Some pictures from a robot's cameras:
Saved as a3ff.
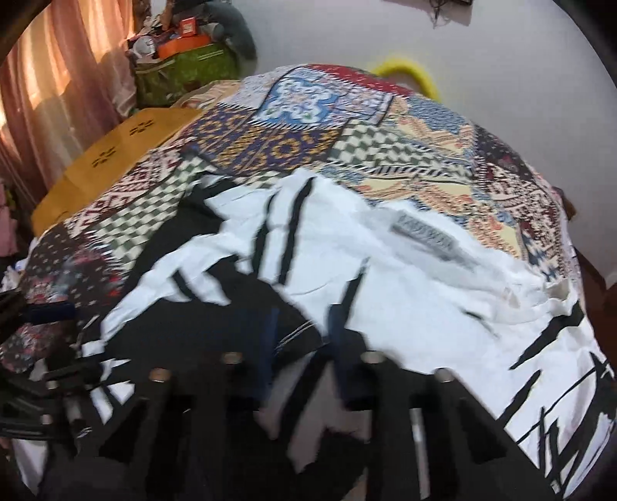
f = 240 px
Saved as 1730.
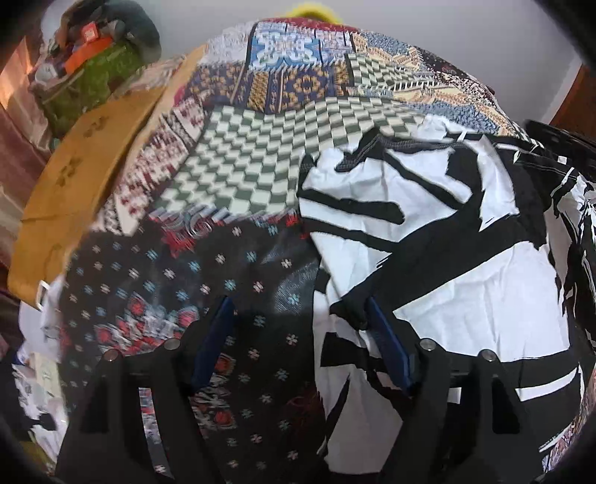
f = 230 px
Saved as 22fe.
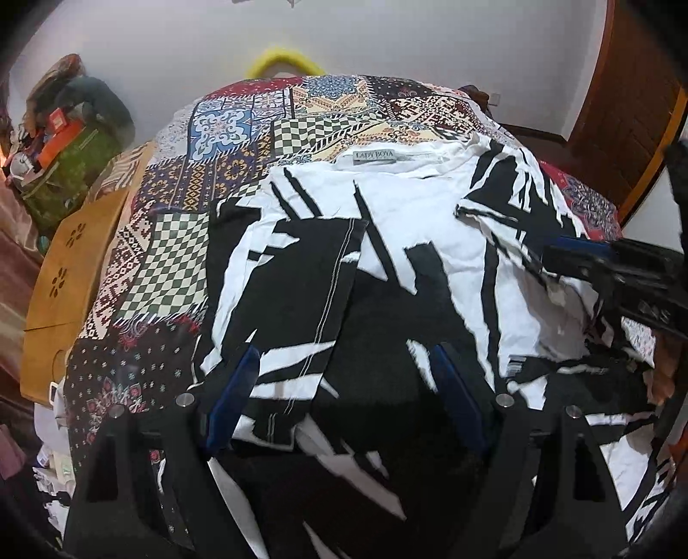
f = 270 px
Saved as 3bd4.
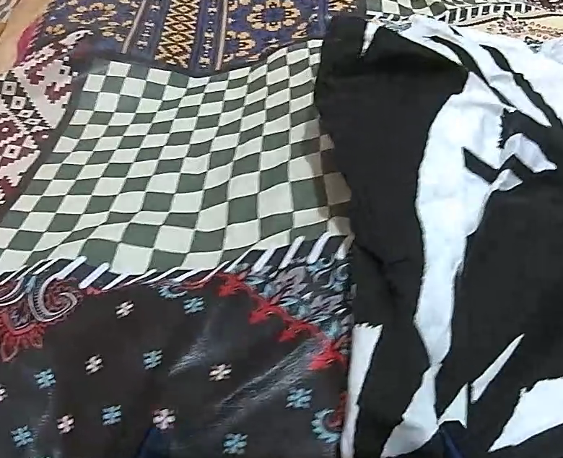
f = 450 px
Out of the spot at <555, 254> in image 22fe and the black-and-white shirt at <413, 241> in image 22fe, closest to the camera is the spot at <555, 254> in image 22fe.
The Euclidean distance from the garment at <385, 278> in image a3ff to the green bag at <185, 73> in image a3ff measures 1374 mm.
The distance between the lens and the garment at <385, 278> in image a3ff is 126 mm.
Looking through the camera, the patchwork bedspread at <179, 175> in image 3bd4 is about 224 mm away.
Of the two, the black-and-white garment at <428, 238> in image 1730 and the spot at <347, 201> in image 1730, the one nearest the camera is the black-and-white garment at <428, 238> in image 1730.
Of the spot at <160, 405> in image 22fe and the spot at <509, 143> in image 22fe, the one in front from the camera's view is the spot at <160, 405> in image 22fe.
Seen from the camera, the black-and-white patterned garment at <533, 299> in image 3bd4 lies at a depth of 114 mm.
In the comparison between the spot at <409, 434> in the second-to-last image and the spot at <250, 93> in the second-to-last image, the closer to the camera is the spot at <409, 434> in the second-to-last image.
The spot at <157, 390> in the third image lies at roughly 176 mm from the camera.
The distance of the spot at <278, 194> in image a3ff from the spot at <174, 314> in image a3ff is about 112 mm.
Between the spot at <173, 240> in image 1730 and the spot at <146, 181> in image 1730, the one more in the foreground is the spot at <173, 240> in image 1730.
